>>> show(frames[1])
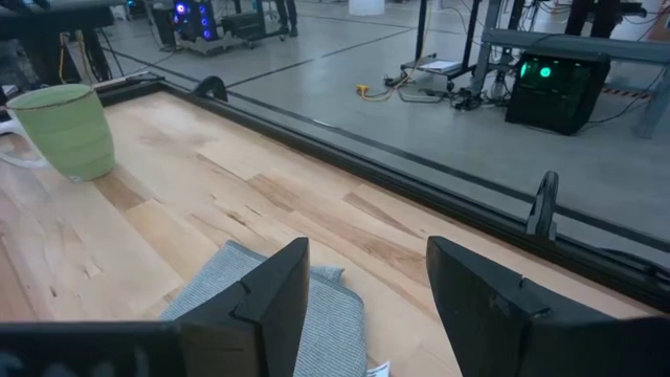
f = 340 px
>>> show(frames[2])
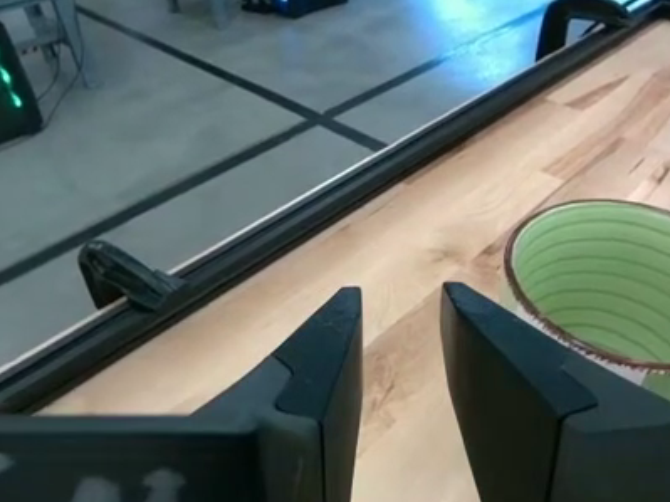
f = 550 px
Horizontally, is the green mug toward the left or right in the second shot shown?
right

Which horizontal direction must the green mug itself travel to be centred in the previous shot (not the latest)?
right

